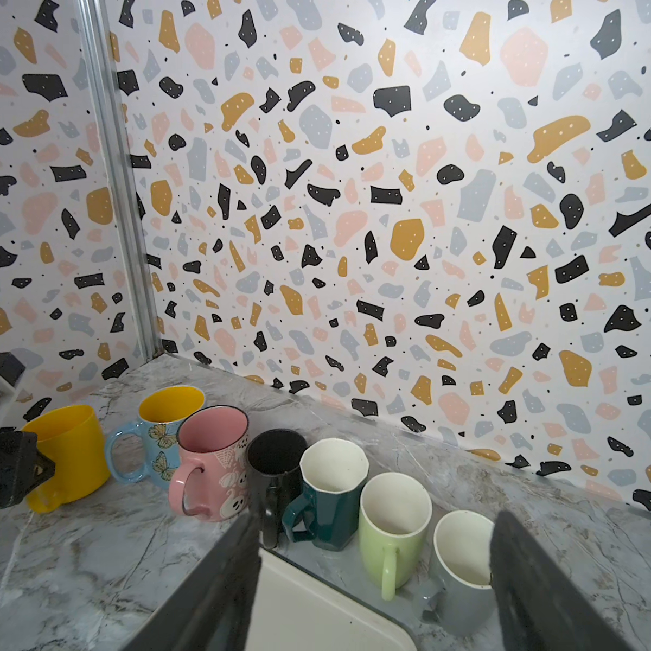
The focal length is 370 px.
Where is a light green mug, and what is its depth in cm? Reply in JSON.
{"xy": [396, 500], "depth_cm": 45.2}
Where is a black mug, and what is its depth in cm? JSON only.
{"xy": [273, 453], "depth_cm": 51.7}
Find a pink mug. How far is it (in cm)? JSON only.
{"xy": [208, 482], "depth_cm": 45.2}
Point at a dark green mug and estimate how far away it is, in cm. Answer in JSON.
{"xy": [335, 466], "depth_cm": 47.9}
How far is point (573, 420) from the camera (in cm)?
59.3
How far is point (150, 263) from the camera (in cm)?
79.2
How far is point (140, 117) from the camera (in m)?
0.673
